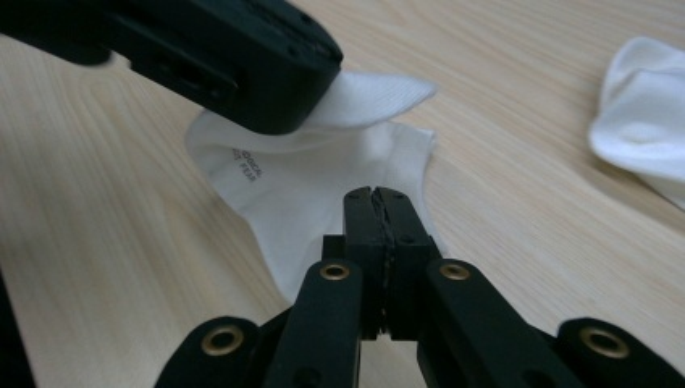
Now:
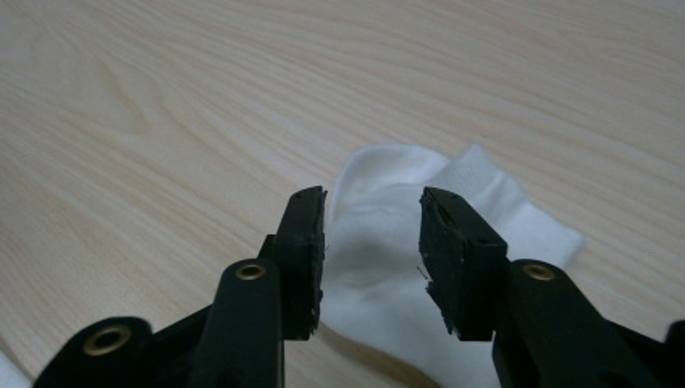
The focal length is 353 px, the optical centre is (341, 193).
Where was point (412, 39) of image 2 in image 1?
out of view
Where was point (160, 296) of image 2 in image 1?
[434, 132]
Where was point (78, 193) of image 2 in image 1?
[351, 56]
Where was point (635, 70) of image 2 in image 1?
out of view
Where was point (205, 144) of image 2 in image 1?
[458, 38]
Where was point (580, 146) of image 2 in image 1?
out of view
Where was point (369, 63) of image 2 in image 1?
out of view
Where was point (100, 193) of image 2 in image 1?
[371, 59]
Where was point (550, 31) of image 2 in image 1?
out of view
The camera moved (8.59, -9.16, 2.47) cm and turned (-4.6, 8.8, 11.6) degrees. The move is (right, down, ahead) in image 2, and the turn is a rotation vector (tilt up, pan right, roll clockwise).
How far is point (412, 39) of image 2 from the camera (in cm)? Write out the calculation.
Match in image 1: out of view, so can't triangulate
Estimated depth ≈ 21.1 cm
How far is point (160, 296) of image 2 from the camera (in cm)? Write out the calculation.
Match in image 1: (434, 132)
Lens distortion: small
With the camera's turn undone = (434, 132) rotated by (4.6, -8.8, -11.6) degrees = (363, 92)
Disparity in y = 92 - 296 = -204 px
Pixels from centre = 92 - 193 = -101 px
Depth = (focal length × move down - pixels from centre × move ahead) / disparity = (353 × (-9.16) - (-101) × 2.47) / (-204) = (-3233.48 - (-249.47)) / (-204) = -2984.01 / (-204) = 14.6 cm
